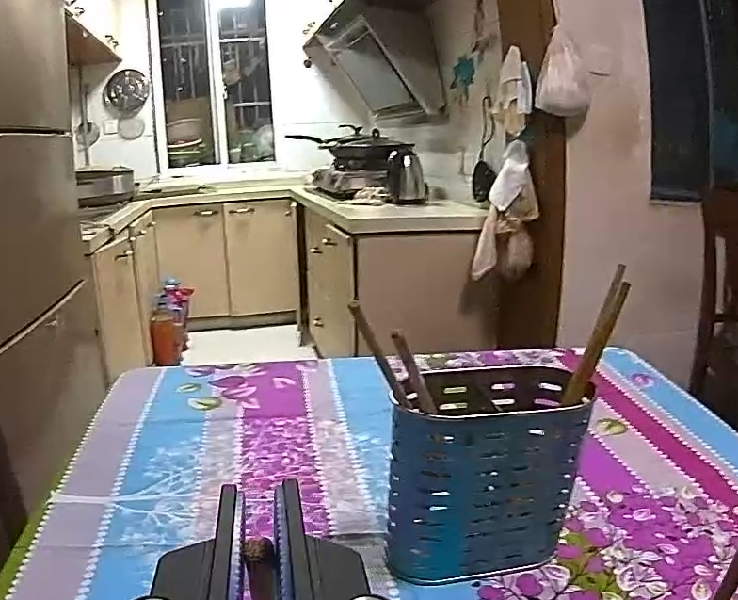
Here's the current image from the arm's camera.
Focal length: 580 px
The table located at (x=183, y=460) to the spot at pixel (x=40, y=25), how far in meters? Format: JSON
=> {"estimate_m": 0.96}
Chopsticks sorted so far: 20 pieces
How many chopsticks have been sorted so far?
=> 20 pieces
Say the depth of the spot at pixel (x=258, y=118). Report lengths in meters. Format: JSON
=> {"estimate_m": 3.55}
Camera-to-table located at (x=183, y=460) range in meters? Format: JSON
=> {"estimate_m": 0.55}
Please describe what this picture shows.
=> The picture shows a kitchen at the far side of a table with a colorful floral covering, on which a perforated basket holding wooden sticks stands near a black gripper.
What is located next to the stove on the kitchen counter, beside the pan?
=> A metallic kettle is next to the pan on the counter.
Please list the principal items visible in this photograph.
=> Table, utensil basket, chopsticks, cabinets, kettle, pan, range hood, hanging bags, gripper
